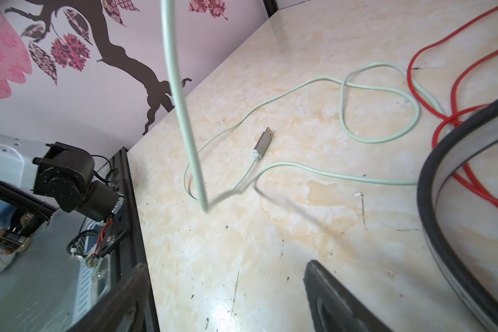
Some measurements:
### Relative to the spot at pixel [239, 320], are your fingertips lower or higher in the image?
higher

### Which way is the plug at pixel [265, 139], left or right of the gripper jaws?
right

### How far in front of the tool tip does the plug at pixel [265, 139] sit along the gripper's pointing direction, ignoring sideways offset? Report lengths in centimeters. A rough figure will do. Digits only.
21

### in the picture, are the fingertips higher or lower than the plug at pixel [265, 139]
lower

